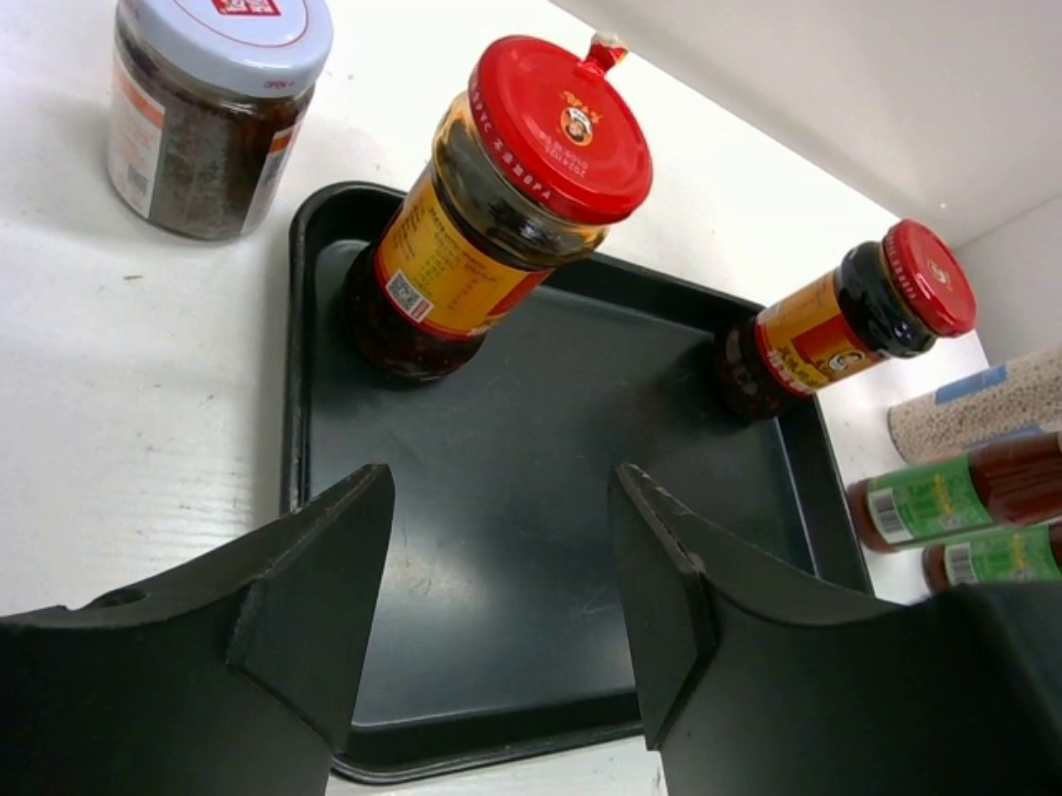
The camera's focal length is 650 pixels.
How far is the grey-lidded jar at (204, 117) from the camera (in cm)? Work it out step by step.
Physical size ≈ 6.4 cm
Edge pixels: (110, 113), (301, 122)
Apparent size = √((301 - 110)² + (122 - 113)²) = 191 px
Depth = focal length × physical size / apparent size = 650 × 6.4 / 191 = 21.8 cm
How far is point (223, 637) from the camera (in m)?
0.069
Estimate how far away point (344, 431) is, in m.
0.265
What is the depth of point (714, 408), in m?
0.404
